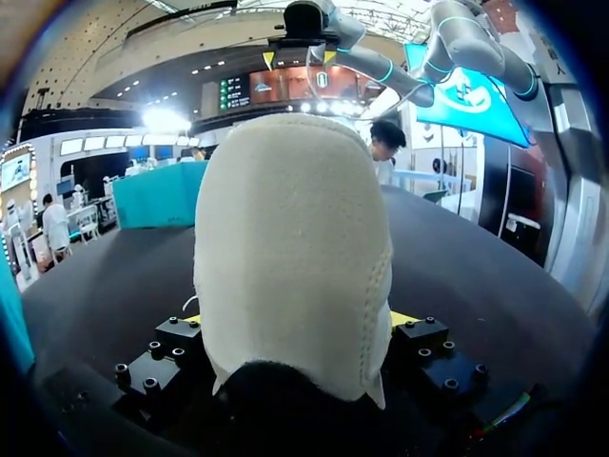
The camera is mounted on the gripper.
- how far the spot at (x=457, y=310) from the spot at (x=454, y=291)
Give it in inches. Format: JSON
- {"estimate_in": 1.2}
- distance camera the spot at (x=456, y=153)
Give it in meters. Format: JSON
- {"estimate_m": 2.610}
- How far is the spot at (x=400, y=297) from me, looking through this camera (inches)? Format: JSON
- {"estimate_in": 6.3}
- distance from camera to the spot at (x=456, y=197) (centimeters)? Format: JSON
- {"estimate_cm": 153.6}
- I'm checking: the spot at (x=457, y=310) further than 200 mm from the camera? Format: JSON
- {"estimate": false}
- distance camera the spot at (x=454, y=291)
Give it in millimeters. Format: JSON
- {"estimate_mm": 154}
